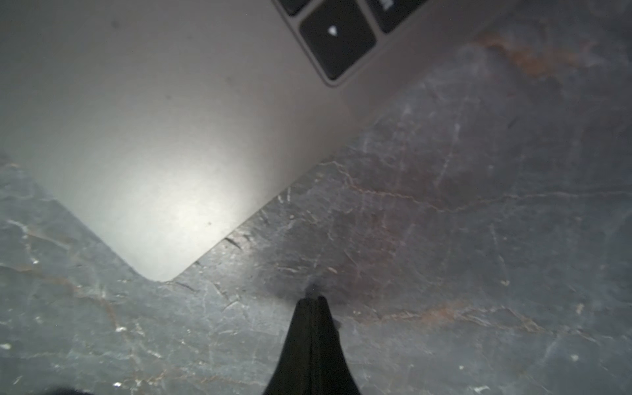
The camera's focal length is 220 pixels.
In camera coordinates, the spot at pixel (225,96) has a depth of 0.072m.
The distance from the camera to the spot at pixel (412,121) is 0.077m.
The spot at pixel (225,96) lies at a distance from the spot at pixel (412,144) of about 0.066m.
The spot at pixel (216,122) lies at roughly 0.073m from the camera.
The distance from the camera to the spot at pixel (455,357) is 0.112m.
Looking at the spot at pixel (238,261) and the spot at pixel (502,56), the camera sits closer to the spot at pixel (502,56).
